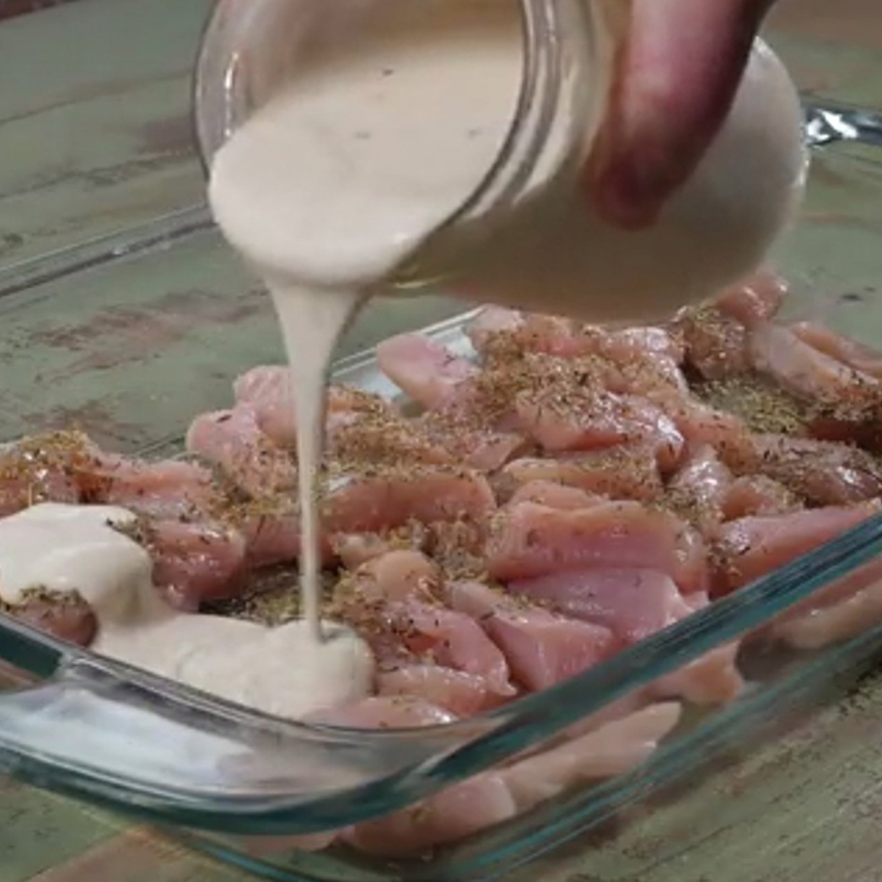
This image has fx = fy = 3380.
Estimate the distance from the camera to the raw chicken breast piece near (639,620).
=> Around 0.748 m.
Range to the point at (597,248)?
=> Around 0.700 m.
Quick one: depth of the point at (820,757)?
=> Around 0.718 m.
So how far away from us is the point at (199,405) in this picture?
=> Around 0.911 m.
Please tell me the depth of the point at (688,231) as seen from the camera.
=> Around 0.713 m.
